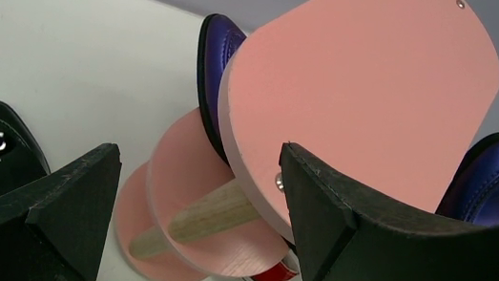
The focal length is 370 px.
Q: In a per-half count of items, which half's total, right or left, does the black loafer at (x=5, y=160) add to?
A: Left.
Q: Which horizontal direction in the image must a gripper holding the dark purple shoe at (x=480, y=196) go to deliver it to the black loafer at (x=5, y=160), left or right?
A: Left.
